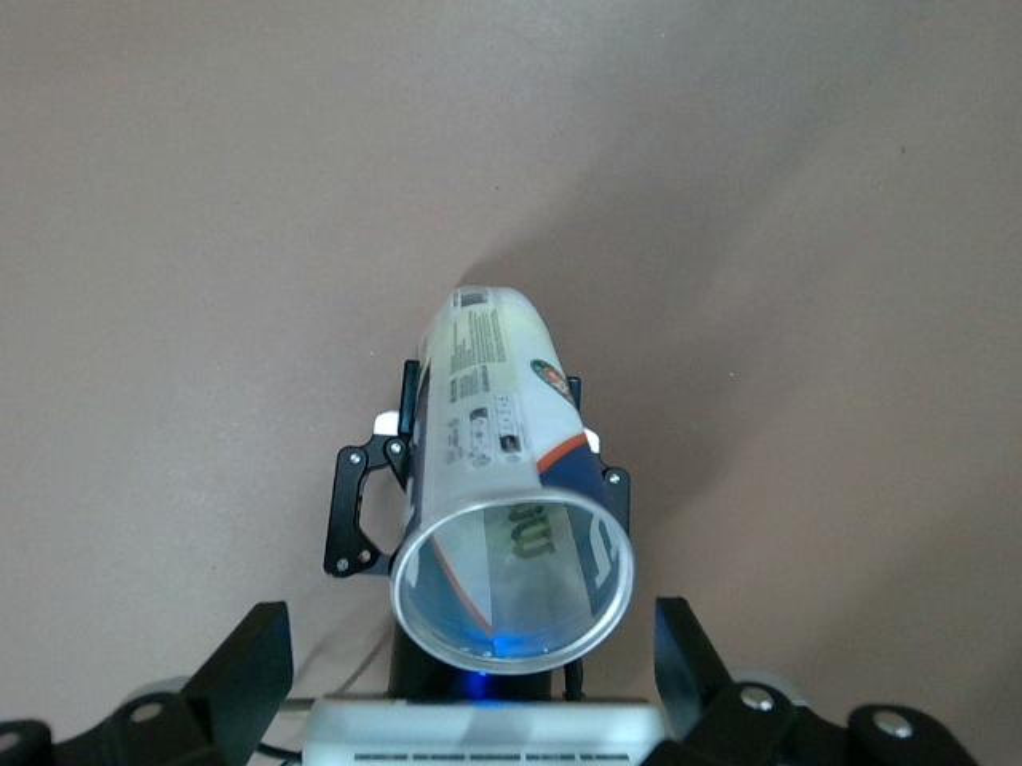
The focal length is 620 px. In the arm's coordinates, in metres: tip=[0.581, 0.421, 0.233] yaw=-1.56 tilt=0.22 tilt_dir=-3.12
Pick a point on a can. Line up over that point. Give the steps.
Can: pixel (513, 575)
Where the gripper would land: (480, 520)
Error right in the image ~ 0.011 m
Error up in the image ~ -0.019 m
Image right, in the arm's axes = (cos(yaw), sin(yaw)) = (cos(-1.56), sin(-1.56)) = (0.011, -1.000)
Image up, in the arm's axes = (-sin(yaw), cos(yaw)) = (1.000, 0.011)
Move = error right * image right + error up * image up = 0.011 * (0.011, -1.000) + (-0.019) * (1.000, 0.011) = (-0.019, -0.011) m
Goal = tip + move = (0.581, 0.421) + (-0.019, -0.011) = (0.562, 0.410) m
Distance to move = sqrt((-0.019)**2 + (-0.011)**2) = 0.022 m
Lined up before the move (within 0.02 m)? 0.022 >= 0.02, so no
